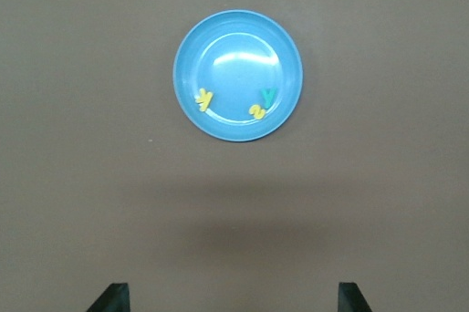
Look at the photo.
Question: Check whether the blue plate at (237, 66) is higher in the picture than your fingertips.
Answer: yes

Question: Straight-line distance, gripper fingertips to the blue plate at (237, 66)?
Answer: about 438 millimeters

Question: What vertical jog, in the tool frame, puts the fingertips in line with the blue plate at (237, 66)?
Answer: up: 168 millimeters

